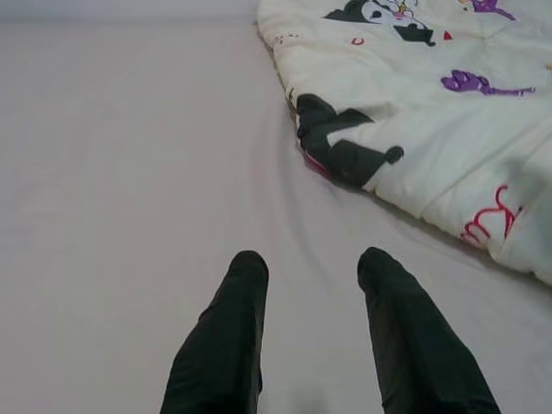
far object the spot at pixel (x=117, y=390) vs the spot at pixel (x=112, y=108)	spot at pixel (x=112, y=108)
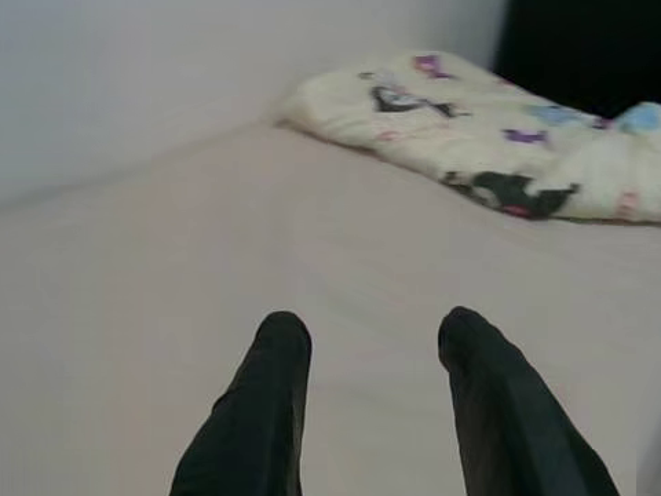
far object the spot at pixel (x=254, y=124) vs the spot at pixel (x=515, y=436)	spot at pixel (x=254, y=124)
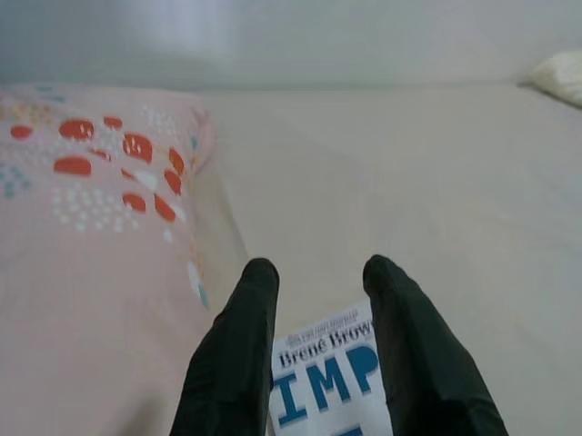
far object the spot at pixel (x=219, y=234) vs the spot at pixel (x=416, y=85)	spot at pixel (x=416, y=85)
